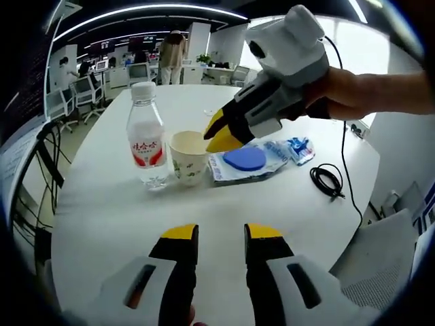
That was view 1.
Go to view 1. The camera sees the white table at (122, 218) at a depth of 17.3 cm.
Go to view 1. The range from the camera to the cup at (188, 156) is 20.1 cm.
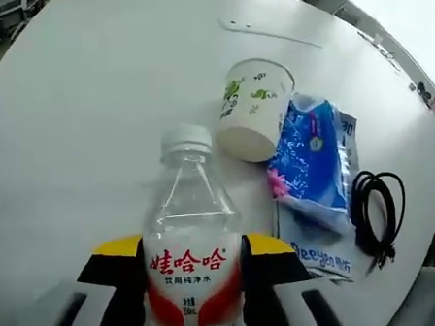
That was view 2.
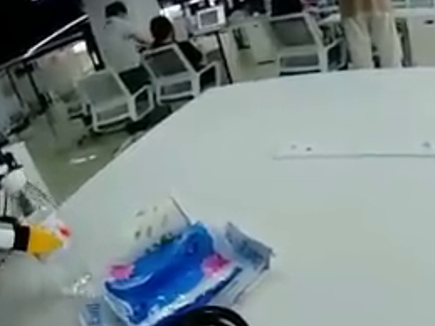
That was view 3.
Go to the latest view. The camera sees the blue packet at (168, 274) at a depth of 35.4 cm.
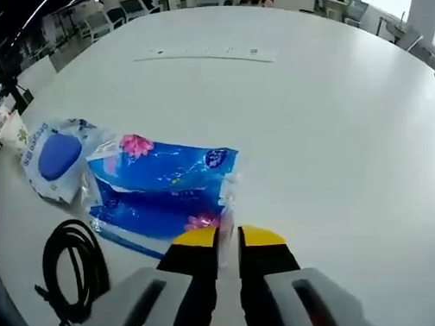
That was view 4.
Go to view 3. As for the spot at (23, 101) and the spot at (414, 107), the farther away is the spot at (23, 101).
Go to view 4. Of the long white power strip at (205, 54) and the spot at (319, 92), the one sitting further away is the long white power strip at (205, 54).
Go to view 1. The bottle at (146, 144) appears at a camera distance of 16.5 cm.
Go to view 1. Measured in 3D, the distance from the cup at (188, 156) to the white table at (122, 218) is 14.8 cm.
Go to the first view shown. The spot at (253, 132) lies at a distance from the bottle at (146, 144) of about 13.1 cm.
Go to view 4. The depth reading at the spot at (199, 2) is 178.9 cm.
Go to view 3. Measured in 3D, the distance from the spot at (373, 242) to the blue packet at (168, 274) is 21.9 cm.
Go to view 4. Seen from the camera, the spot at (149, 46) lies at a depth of 42.6 cm.
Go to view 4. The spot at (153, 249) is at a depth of 14.9 cm.
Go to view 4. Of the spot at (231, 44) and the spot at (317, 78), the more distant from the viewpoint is the spot at (231, 44).
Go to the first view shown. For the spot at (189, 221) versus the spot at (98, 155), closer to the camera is the spot at (189, 221).
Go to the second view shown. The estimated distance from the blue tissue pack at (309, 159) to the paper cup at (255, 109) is 7.8 cm.
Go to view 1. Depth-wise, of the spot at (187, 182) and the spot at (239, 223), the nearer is the spot at (239, 223).
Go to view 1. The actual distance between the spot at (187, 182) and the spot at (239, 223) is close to 11.1 cm.
